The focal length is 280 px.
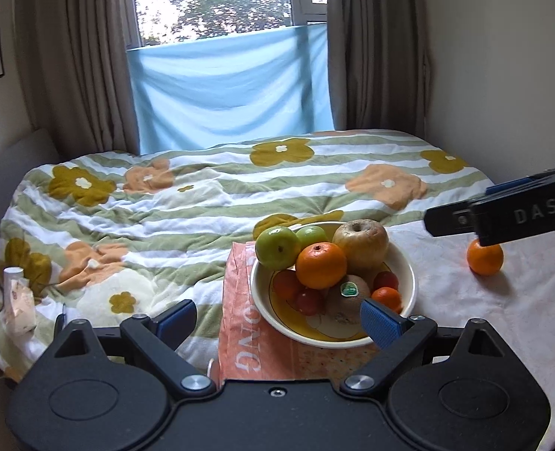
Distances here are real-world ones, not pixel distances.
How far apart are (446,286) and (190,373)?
35.3 centimetres

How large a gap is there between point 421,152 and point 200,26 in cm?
128.8

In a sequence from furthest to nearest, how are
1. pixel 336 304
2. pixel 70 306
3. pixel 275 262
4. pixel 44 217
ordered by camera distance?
1. pixel 44 217
2. pixel 70 306
3. pixel 275 262
4. pixel 336 304

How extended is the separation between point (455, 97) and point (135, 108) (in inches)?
66.14

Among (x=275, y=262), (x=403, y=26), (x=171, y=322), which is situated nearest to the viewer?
(x=171, y=322)

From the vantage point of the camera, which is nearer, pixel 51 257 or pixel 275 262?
pixel 275 262

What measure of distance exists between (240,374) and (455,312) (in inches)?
10.32

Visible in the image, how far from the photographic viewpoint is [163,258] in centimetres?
71.4

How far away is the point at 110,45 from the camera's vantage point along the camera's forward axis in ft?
3.22

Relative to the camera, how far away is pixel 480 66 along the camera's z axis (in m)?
0.82

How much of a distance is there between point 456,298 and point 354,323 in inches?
5.97

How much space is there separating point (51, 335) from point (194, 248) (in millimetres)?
473

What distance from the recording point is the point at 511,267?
0.32m

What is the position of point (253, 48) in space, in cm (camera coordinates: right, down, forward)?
(-13.0, -95.8, 127.4)

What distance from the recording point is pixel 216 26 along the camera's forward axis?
118.3 cm

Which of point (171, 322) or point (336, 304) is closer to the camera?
point (171, 322)

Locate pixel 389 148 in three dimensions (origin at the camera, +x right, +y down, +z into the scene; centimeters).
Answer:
(49.7, -34.7, 112.9)

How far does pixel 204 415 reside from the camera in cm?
4.9

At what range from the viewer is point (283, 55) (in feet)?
4.34

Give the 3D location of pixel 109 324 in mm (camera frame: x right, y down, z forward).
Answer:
(-373, 214, 504)

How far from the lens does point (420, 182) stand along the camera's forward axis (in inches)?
34.67

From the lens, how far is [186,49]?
1.21 m

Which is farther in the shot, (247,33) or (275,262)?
(247,33)
